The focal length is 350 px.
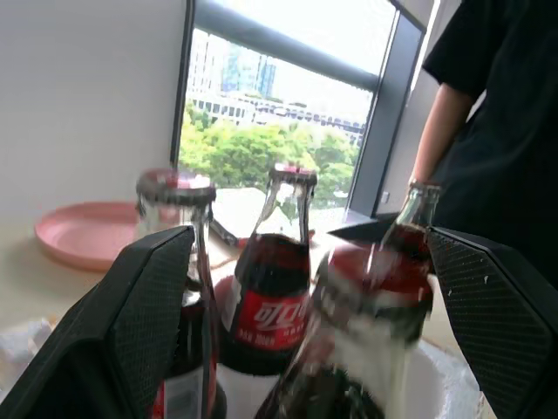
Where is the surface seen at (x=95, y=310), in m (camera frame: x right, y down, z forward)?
(-0.032, 0.017, 0.060)

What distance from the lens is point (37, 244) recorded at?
1.359 feet

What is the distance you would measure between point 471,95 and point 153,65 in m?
0.71

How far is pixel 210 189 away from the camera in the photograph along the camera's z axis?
139 millimetres

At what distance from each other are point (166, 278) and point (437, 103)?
86.6 centimetres

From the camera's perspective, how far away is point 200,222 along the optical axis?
0.14 m

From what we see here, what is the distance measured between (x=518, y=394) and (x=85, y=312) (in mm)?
81

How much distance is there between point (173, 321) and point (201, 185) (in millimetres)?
67

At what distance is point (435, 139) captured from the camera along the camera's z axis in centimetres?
80.3

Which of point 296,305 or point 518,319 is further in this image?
point 296,305

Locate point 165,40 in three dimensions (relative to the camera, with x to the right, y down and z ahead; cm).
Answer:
(-26.2, -39.7, 78.5)

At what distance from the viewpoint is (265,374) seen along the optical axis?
21.0 cm

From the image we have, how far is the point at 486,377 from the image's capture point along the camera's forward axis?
7.3cm

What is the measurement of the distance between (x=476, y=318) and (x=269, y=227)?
0.15 m

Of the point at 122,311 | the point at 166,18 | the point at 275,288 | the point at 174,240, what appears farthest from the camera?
the point at 166,18

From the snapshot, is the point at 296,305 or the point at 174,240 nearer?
the point at 174,240

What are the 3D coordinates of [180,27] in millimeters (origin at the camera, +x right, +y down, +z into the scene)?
(-233, -441, 810)

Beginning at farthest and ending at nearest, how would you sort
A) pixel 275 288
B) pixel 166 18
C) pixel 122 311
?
pixel 166 18 → pixel 275 288 → pixel 122 311

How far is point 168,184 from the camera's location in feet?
0.43

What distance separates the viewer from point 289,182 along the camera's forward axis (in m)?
0.21

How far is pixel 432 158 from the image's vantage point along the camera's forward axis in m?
0.82

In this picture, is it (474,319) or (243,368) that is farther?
(243,368)

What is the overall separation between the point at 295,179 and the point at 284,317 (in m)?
0.09
